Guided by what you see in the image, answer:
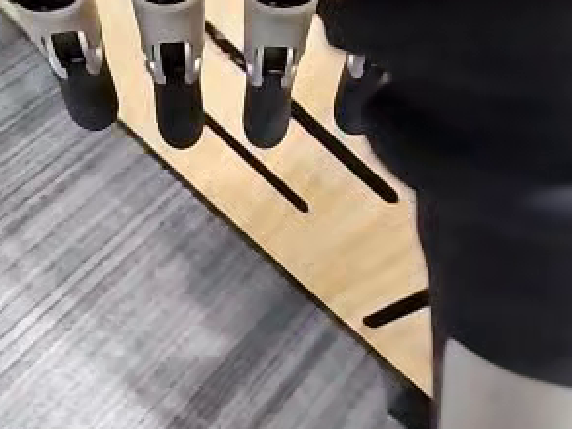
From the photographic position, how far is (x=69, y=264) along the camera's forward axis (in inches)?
25.69

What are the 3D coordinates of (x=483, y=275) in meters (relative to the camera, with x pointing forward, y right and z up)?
(0.071, 0.023, -0.007)

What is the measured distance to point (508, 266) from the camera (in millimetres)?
68

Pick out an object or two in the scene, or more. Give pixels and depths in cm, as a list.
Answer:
- stand (278, 197): 59.2 cm

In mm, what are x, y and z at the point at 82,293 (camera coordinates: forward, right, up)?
(643, -229, -89)

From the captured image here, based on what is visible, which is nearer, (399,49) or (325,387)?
(399,49)

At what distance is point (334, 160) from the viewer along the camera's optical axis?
50.5 cm

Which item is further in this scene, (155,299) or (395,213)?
(155,299)

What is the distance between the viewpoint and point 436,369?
87 mm

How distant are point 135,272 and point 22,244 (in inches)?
5.11

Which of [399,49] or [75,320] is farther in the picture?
[75,320]

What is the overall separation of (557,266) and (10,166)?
0.72 m

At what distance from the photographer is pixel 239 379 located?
2.181 ft

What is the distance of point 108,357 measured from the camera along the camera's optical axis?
62.5 centimetres

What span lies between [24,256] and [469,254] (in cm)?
65.1

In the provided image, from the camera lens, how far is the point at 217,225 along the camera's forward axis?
74.4 centimetres

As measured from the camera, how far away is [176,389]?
63.5cm

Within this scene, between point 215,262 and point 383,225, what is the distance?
0.27 metres
